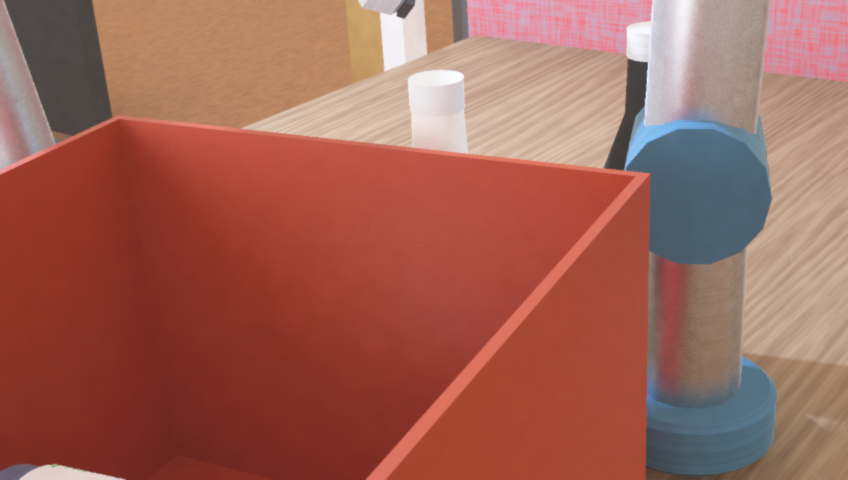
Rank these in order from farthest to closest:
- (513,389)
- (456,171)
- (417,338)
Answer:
(417,338) > (456,171) > (513,389)

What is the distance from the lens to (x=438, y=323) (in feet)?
1.99

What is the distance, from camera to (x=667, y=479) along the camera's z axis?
69.0 centimetres

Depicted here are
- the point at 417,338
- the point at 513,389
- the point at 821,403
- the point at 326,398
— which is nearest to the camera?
the point at 513,389

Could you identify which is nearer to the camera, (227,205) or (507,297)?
(507,297)

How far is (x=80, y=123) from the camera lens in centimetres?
334.2

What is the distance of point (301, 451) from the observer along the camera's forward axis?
0.69m

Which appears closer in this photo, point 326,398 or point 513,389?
point 513,389

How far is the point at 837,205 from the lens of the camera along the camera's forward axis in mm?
1038

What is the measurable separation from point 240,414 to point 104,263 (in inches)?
4.72

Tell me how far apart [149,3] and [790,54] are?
3.99 meters

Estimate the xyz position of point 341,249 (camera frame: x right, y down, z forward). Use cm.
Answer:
(-4.2, 0.5, 61.7)

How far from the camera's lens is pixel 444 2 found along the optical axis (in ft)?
15.27

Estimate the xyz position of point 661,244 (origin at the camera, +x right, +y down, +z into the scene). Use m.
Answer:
(0.127, 0.002, 0.642)

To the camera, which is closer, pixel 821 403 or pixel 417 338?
pixel 417 338

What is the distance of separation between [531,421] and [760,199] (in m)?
0.25

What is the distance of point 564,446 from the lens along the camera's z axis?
0.47 m

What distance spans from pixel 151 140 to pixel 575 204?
242 mm

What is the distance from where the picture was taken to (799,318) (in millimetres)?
856

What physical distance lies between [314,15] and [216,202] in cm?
404.5

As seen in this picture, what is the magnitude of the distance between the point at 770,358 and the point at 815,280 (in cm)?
13.0

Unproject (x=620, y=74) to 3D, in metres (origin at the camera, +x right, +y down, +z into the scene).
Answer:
(0.236, -0.199, 1.440)

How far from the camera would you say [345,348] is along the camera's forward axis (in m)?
0.64
